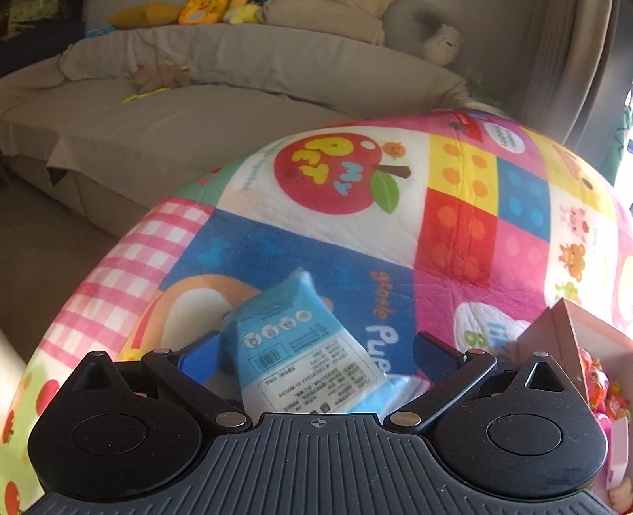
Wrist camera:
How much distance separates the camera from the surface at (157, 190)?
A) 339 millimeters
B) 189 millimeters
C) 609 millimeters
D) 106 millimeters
C) 609 millimeters
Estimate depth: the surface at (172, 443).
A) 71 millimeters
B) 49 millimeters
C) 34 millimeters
B) 49 millimeters
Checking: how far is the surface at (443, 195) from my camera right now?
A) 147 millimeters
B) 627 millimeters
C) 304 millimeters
C) 304 millimeters
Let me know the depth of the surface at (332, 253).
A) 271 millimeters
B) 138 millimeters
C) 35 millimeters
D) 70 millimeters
A) 271 millimeters
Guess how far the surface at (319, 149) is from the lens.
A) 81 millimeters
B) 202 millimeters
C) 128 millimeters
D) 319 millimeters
D) 319 millimeters
